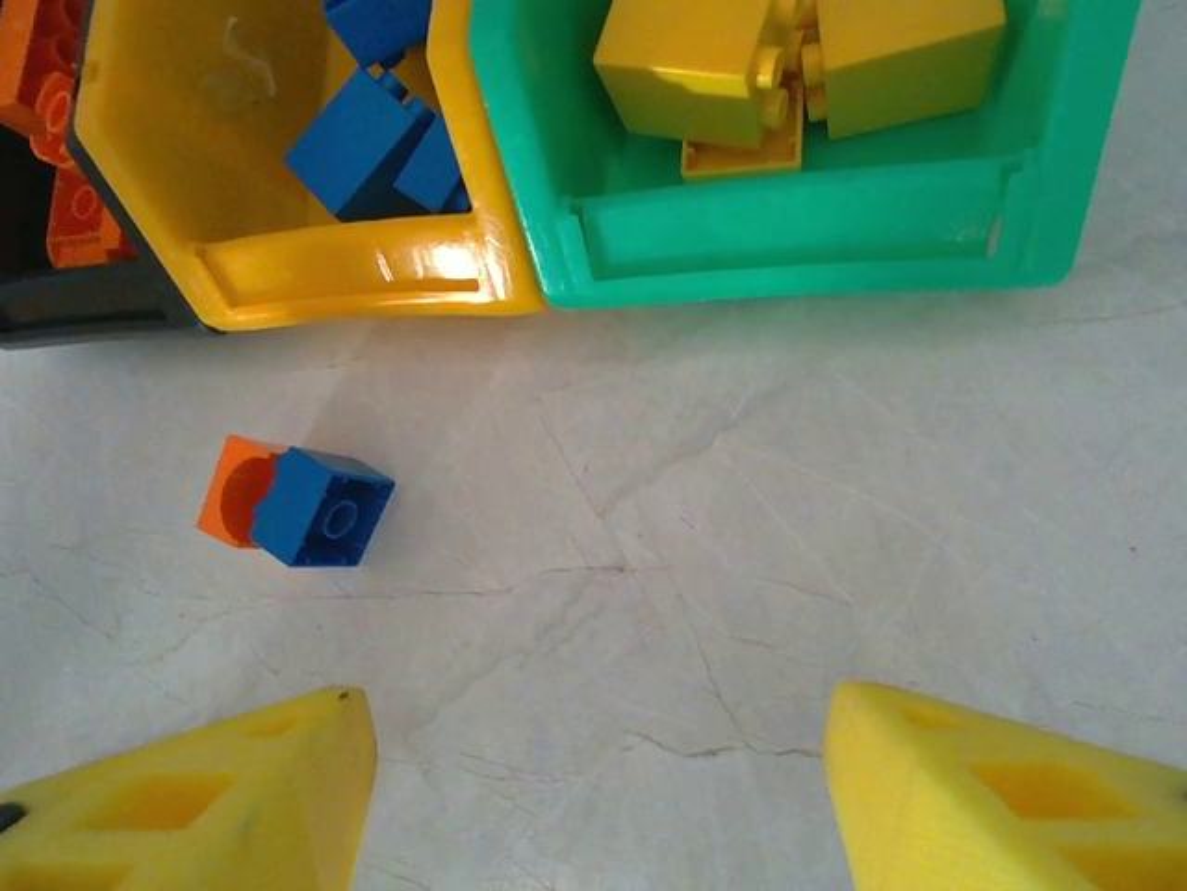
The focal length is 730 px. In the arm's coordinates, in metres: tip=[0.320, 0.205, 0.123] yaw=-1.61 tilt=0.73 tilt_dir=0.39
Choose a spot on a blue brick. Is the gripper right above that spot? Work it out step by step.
Blue brick: pixel (325, 507)
Where the gripper would land: (737, 653)
Offset right in the picture ≈ -0.117 m
Offset up in the picture ≈ 0.041 m
Picture right, in the arm's axes = (cos(yaw), sin(yaw)) = (cos(-1.61), sin(-1.61)) = (-0.039, -0.999)
Picture up, in the arm's axes = (-sin(yaw), cos(yaw)) = (0.999, -0.039)
Move = offset right × picture right + offset up × picture up = -0.117 × (-0.039, -0.999) + 0.041 × (0.999, -0.039) = (0.046, 0.115) m
Goal = tip + move = (0.320, 0.205) + (0.046, 0.115) = (0.366, 0.320) m
Length of the move = √(0.046² + 0.115²) = 0.124 m
Lined up (within 0.02 m)? 0.124 ≥ 0.02, so no
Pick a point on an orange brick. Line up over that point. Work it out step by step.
Orange brick: pixel (232, 487)
Where the gripper would land: (737, 653)
Offset right in the picture ≈ -0.148 m
Offset up in the picture ≈ 0.048 m
Picture right, in the arm's axes = (cos(yaw), sin(yaw)) = (cos(-1.61), sin(-1.61)) = (-0.039, -0.999)
Picture up, in the arm's axes = (-sin(yaw), cos(yaw)) = (0.999, -0.039)
Move = offset right × picture right + offset up × picture up = -0.148 × (-0.039, -0.999) + 0.048 × (0.999, -0.039) = (0.054, 0.146) m
Goal = tip + move = (0.320, 0.205) + (0.054, 0.146) = (0.374, 0.351) m
Length of the move = √(0.054² + 0.146²) = 0.156 m
Lined up before moving (within 0.02 m)? 0.156 ≥ 0.02, so no
